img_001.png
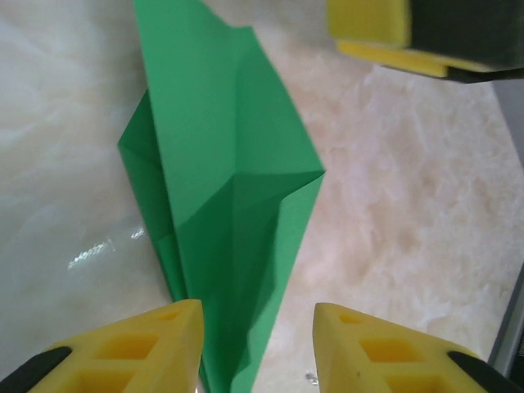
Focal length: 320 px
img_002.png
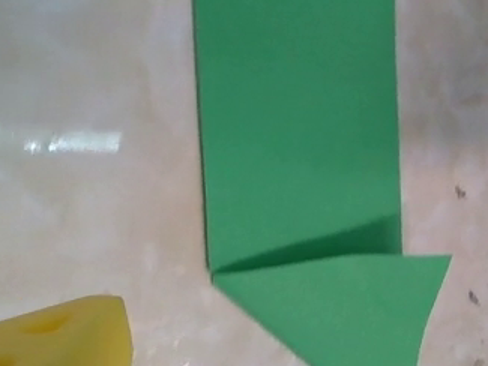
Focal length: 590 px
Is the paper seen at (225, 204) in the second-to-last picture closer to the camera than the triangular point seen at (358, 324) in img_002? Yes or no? Yes.
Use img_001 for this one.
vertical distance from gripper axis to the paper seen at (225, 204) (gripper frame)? 0.2 cm up.
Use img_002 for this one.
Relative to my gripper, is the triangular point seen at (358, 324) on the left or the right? Right.
